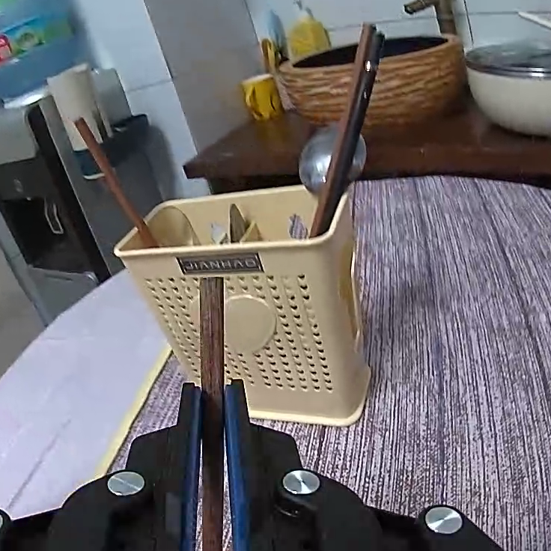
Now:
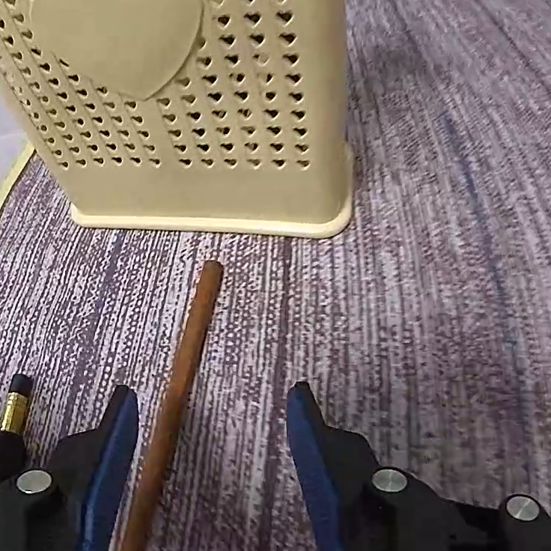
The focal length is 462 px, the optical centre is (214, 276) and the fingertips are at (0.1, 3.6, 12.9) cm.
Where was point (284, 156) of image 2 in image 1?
[319, 385]
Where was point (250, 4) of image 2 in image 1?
[298, 320]
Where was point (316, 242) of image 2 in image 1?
[339, 428]
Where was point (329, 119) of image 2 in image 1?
[342, 367]
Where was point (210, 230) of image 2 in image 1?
[281, 420]
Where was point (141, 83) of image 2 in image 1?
[245, 347]
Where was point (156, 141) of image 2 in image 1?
[252, 372]
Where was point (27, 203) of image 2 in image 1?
[168, 391]
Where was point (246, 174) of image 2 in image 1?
[300, 393]
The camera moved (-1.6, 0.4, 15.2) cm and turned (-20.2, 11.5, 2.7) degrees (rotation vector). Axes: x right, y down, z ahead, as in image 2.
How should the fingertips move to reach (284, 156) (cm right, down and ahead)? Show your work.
Same point in image 1: (319, 385)
Lens distortion: small
With the camera's turn undone = (319, 385) rotated by (20.2, -11.5, -2.7) degrees = (224, 216)
Shift in x = 224 - 284 = -60 px
Pixels from centre = 224 - 214 = 10 px
Depth = (focal length × move right - pixels from centre × move ahead) / shift = (462 × (-1.6) - 10 × 15.2) / (-60) = (-739.2 - 152) / (-60) = -891.2 / (-60) = 14.9 cm
Right of the camera ≈ 2.3 cm
Down from the camera ≈ -4.0 cm
From the fingertips = (right, down, depth) - fingertips = (2.3, -4.0, 14.9) - (0.1, 3.6, 12.9) = (2.2, -7.6, 2.0) cm
Would the fingertips close on that exact spot? no
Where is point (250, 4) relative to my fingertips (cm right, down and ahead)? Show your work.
Same point in image 1: (298, 320)
Lens distortion: too large to triangulate
Depth by eye ≈ 11.0 cm
Right of the camera ≈ 1.0 cm
Down from the camera ≈ -7.5 cm
From the fingertips = (right, down, depth) - fingertips = (1.0, -7.5, 11.0) - (0.1, 3.6, 12.9) = (0.9, -11.1, -1.9) cm
Would the fingertips close on that exact spot? no
